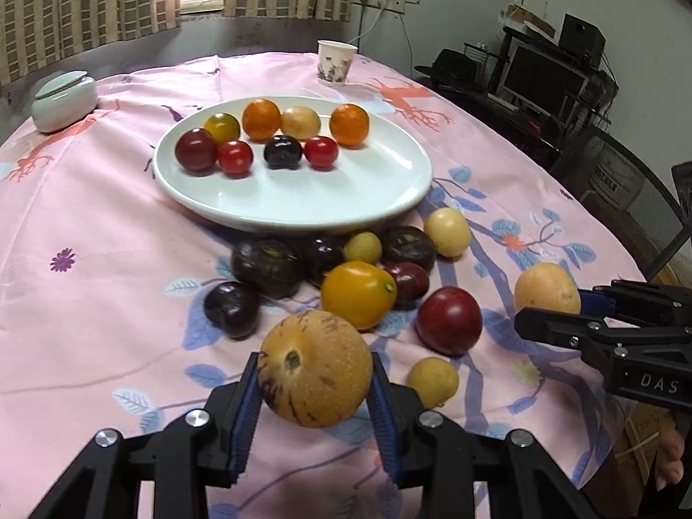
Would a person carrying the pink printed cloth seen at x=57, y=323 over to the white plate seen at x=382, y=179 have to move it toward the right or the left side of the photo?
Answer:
Right
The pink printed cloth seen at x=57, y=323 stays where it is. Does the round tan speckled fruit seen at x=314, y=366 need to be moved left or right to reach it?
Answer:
Left
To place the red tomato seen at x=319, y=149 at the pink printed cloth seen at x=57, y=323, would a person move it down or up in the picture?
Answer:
Down
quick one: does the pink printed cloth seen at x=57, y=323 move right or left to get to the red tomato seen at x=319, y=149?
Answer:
Right
